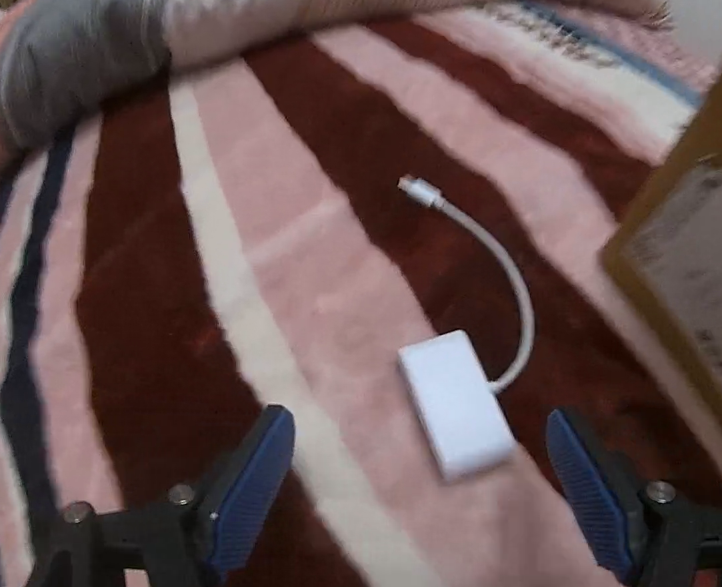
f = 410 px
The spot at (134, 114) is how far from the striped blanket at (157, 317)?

Approximately 24.8 cm.

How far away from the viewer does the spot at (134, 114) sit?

Approximately 31.0 cm.

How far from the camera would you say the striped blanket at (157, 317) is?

Approximately 17.6 cm.

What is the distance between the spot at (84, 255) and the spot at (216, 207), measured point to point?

Approximately 9.1 cm.

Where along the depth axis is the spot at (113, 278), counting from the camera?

Approximately 19.0 cm.

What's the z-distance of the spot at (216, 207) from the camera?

Approximately 21.5 cm.

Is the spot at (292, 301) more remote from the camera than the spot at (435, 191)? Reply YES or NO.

NO.

